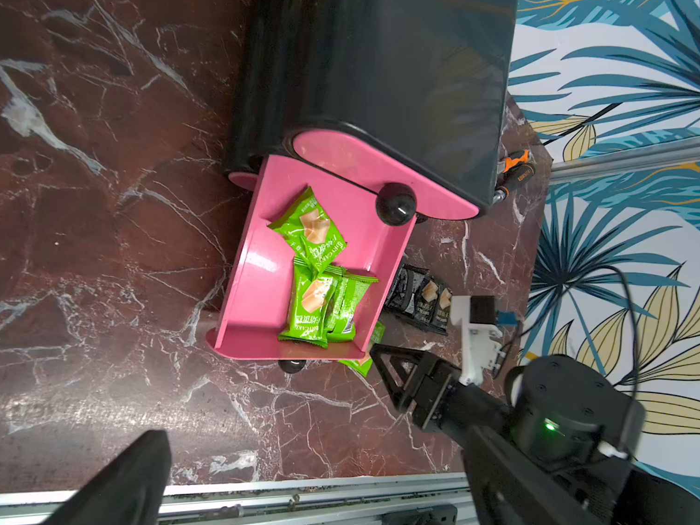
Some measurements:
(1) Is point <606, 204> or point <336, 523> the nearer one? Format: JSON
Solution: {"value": "point <336, 523>"}
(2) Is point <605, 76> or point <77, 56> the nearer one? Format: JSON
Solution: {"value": "point <77, 56>"}
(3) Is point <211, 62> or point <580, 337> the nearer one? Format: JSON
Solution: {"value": "point <211, 62>"}
